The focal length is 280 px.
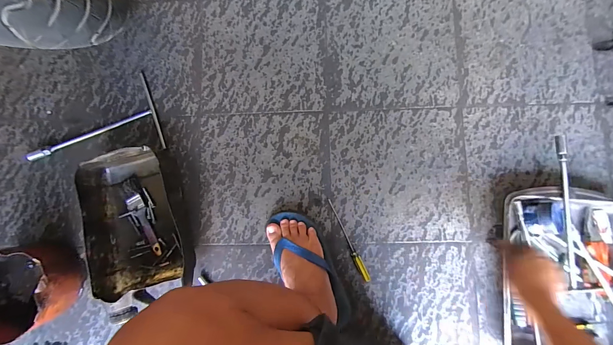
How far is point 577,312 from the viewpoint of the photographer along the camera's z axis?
56.5 cm

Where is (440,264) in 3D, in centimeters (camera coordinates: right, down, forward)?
(28.3, 19.4, 59.4)

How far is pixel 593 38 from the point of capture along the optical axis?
0.633m

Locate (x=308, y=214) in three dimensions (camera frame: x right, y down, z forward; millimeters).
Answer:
(5, 93, 616)

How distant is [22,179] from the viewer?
2.079ft

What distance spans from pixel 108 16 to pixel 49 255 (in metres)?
0.514

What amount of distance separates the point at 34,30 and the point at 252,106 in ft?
1.207

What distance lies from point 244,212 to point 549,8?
83.3cm

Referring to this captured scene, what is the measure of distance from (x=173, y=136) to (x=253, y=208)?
0.821 ft

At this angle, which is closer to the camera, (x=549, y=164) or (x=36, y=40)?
(x=36, y=40)

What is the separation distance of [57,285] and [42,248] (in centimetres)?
10.9

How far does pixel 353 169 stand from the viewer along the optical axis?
626mm

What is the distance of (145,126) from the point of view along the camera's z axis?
0.655 metres

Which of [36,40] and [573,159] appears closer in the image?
[36,40]

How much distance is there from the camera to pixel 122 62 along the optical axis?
26.57 inches

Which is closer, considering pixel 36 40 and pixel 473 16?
pixel 36 40

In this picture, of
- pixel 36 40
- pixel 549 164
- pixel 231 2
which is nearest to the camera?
pixel 36 40

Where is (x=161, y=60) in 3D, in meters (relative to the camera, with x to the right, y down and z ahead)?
(-0.345, -0.266, 0.669)

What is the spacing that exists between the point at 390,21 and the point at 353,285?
60.3cm

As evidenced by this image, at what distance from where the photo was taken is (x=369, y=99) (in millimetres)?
640

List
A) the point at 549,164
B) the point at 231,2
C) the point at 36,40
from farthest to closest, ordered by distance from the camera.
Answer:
the point at 231,2 > the point at 549,164 > the point at 36,40

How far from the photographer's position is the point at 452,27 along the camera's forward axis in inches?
25.45

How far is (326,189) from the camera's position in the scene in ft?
2.044
